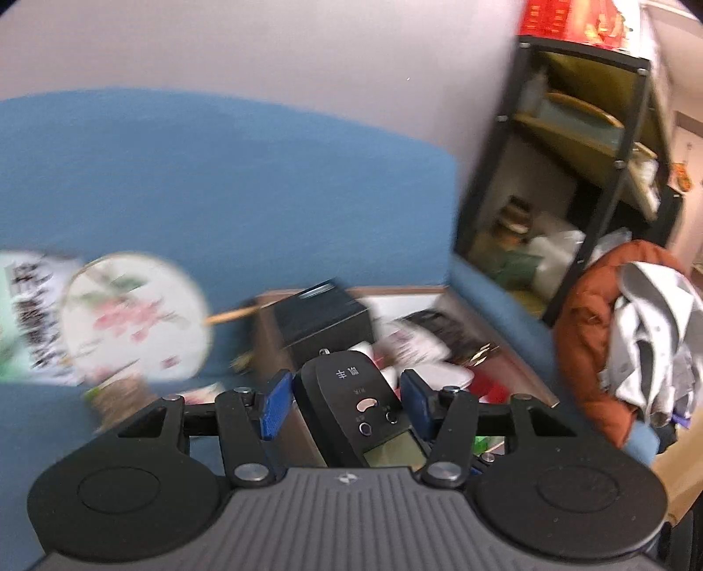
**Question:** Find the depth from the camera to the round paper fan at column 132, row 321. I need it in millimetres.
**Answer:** 319

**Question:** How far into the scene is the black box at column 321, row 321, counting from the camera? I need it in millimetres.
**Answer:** 324

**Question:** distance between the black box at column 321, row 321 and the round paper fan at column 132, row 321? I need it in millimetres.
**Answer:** 222

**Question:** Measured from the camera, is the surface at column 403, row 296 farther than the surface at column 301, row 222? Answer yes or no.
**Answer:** yes

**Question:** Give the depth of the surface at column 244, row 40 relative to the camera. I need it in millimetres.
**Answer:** 319

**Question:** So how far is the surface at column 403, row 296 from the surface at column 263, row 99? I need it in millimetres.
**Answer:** 350

